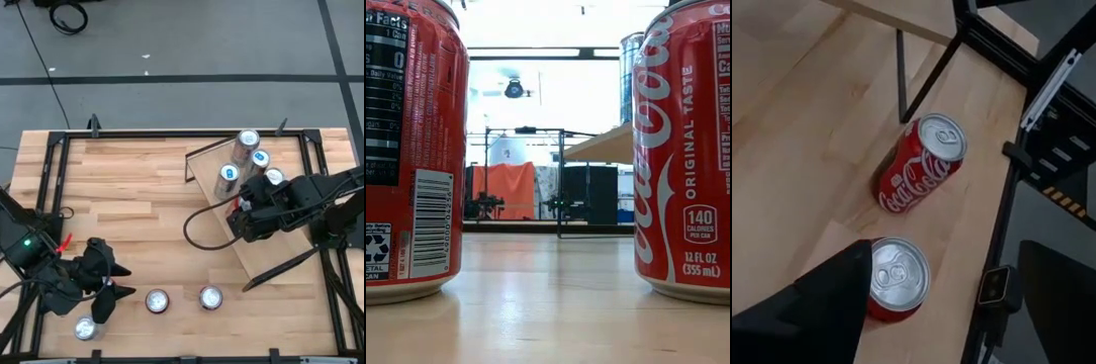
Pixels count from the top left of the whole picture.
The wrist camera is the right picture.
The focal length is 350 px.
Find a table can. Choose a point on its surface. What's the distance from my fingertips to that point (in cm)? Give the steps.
Where the fingertips would meet: pixel (947, 258), depth: about 11.0 cm
Table can: pixel (897, 274), depth: about 25.3 cm
Ahead = object depth - fingertip depth = 25.3 - 11.0 = 14.3 cm
Right of the fingertips: about -2.3 cm
Down from the fingertips: about 3.7 cm
Distance = sqrt(ahead^2 + right^2 + down^2) = sqrt(14.3^2 + (-2.3)^2 + 3.7^2) = 14.9 cm
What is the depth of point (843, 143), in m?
0.428
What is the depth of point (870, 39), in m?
0.530
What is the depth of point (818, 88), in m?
0.446
